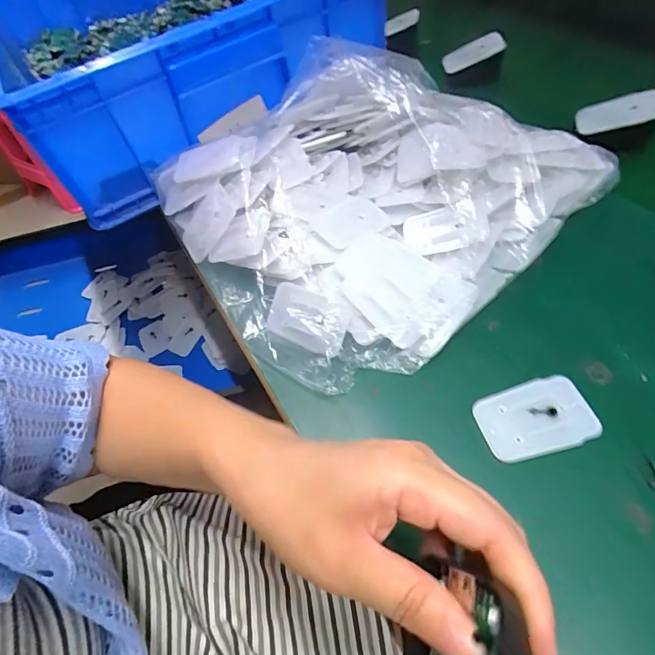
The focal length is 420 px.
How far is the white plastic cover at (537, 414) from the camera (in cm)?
26.9
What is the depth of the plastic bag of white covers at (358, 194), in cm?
36.8
